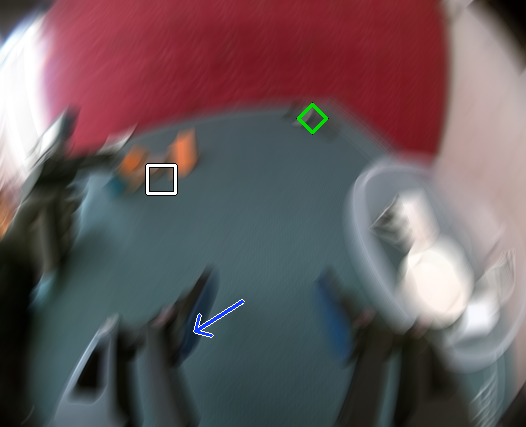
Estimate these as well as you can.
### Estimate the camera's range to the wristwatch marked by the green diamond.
365 millimetres.

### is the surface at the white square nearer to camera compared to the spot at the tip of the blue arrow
No.

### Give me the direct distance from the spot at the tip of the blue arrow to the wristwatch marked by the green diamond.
409 millimetres.

